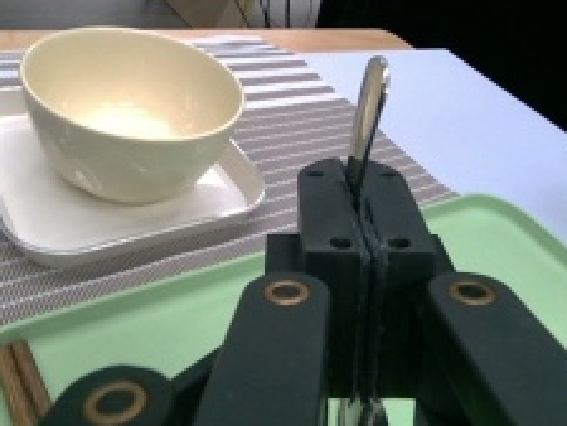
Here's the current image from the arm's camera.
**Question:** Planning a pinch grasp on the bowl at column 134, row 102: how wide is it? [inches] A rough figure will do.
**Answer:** 4 in

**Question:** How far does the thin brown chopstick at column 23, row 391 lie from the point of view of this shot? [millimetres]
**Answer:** 209 mm

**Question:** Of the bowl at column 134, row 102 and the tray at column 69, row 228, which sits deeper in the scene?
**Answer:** the bowl

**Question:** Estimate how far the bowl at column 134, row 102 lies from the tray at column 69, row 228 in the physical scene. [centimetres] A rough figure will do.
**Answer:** 10 cm

